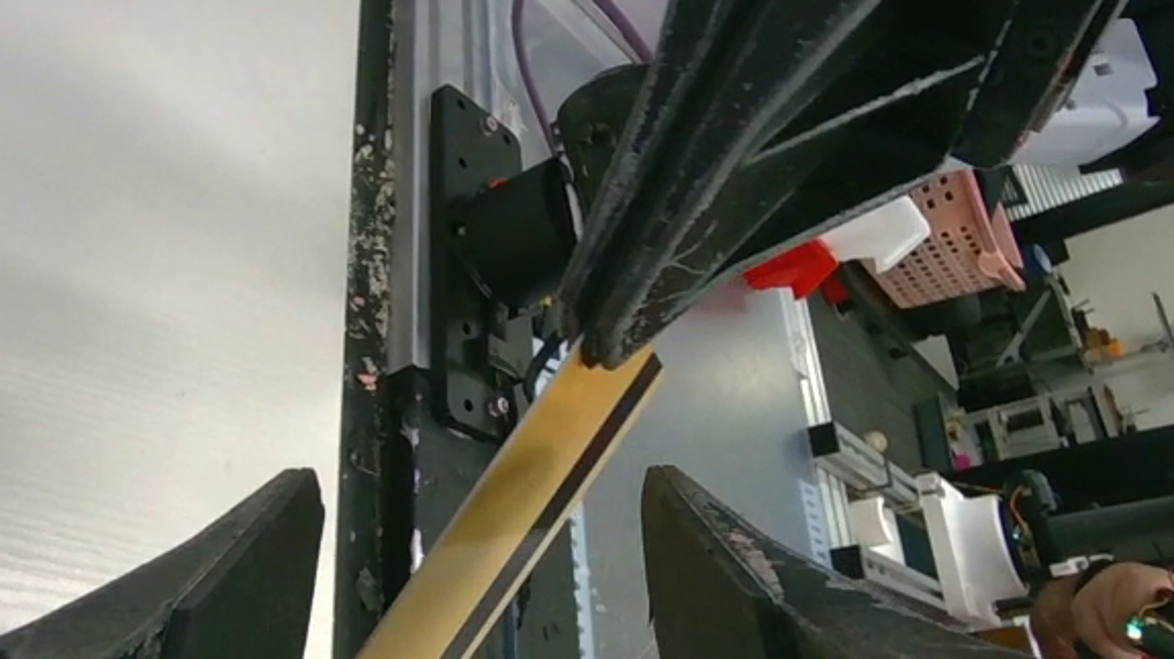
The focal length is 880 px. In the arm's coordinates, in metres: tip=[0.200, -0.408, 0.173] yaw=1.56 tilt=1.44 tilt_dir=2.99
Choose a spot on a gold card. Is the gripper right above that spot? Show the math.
Gold card: at (503, 529)
Where the gripper would land: (49, 621)
Error right in the image ≈ 0.013 m
Error up in the image ≈ -0.006 m, after correcting for the viewing angle (in raw pixels, the point is above the landing spot)
Image right, in the arm's axes = (cos(yaw), sin(yaw)) = (cos(1.56), sin(1.56)) = (0.011, 1.000)
Image up, in the arm's axes = (-sin(yaw), cos(yaw)) = (-1.000, 0.011)
Move = error right × image right + error up × image up = 0.013 × (0.011, 1.000) + (-0.006) × (-1.000, 0.011) = (0.006, 0.013) m
Goal = tip + move = (0.200, -0.408) + (0.006, 0.013) = (0.206, -0.395) m
Distance to move = √(0.006² + 0.013²) = 0.014 m
Lined up (within 0.02 m)? 0.014 < 0.02, so yes
